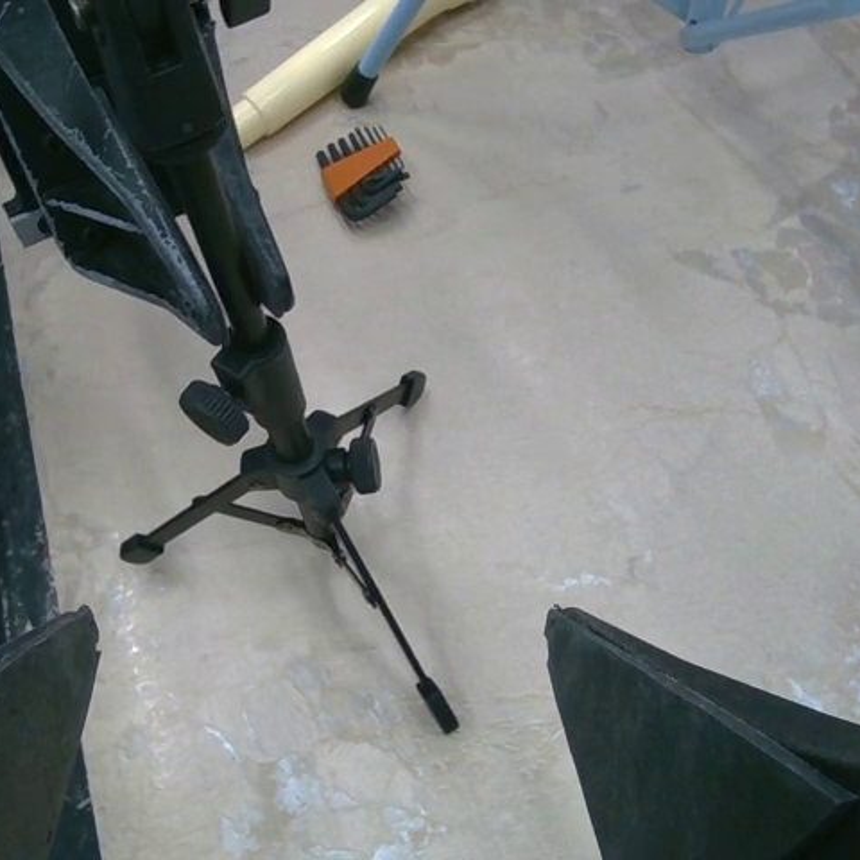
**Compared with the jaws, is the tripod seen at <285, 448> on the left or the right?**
left

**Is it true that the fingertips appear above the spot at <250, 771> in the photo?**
yes

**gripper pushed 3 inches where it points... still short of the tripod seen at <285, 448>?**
yes

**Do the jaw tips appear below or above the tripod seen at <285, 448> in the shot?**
below

